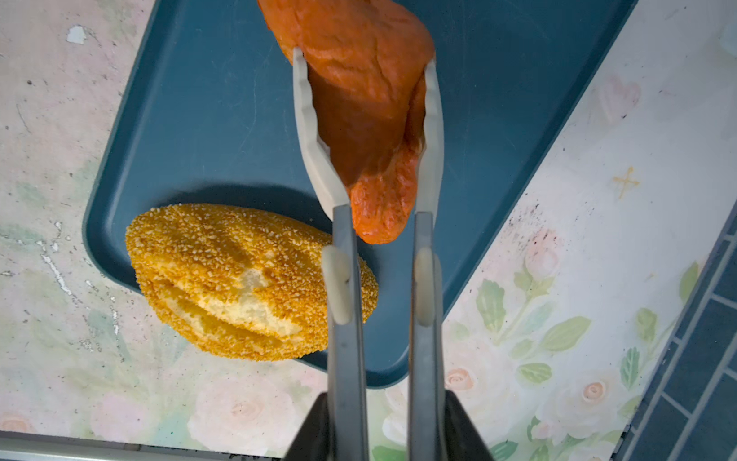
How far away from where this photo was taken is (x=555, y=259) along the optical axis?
0.262 metres

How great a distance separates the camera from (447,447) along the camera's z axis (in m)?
0.077

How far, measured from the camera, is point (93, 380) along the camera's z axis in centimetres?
26.2

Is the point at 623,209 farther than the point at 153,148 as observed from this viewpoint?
Yes

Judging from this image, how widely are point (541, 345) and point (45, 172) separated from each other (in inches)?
16.47

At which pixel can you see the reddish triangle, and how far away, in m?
(354, 68), 0.129 m

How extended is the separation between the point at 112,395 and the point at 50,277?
104 millimetres

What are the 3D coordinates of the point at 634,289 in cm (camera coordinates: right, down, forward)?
(25.4, 5.2, 27.5)

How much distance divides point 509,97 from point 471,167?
0.054 m

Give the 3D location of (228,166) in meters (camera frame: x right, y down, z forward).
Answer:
(-0.099, -0.042, 0.222)

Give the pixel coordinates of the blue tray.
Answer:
(205, 114)

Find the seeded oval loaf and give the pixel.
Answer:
(243, 278)

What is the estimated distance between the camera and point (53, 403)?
0.265 metres

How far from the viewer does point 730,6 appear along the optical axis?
222 mm

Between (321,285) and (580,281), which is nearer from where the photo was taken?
(321,285)

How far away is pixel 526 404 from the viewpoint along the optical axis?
30.0 centimetres

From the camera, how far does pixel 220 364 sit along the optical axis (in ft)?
0.873

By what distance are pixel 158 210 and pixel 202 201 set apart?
0.028 m

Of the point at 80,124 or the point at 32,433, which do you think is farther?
the point at 32,433

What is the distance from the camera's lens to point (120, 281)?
0.750 feet
